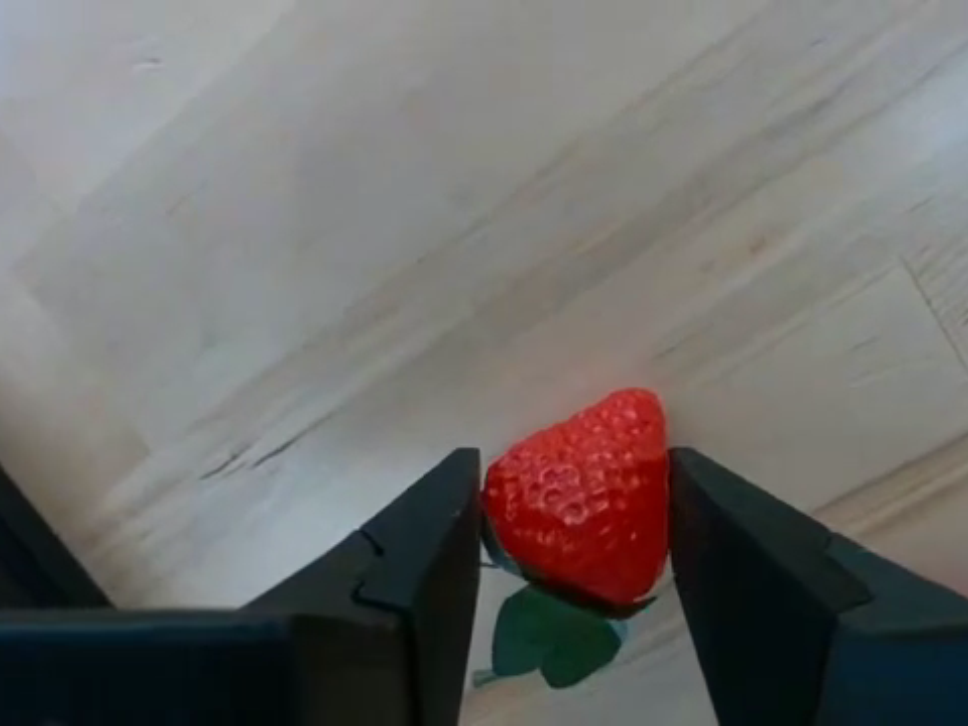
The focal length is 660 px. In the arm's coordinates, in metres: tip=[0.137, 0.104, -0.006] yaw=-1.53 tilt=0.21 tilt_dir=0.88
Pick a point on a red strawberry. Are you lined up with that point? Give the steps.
Red strawberry: at (577, 501)
Going straight down, the gripper lands at: (585, 482)
Error right in the picture ≈ -0.001 m
Error up in the picture ≈ 0.002 m
Picture right, in the arm's axes = (cos(yaw), sin(yaw)) = (cos(-1.53), sin(-1.53)) = (0.041, -0.999)
Picture up, in the arm's axes = (-sin(yaw), cos(yaw)) = (0.999, 0.041)
Move = error right × picture right + error up × picture up = -0.001 × (0.041, -0.999) + 0.002 × (0.999, 0.041) = (0.002, 0.001) m
New position = tip + move = (0.137, 0.104) + (0.002, 0.001) = (0.139, 0.105) m
Distance to move = √(0.002² + 0.001²) = 0.002 m
Lined up (within 0.02 m)? 0.002 < 0.02, so yes
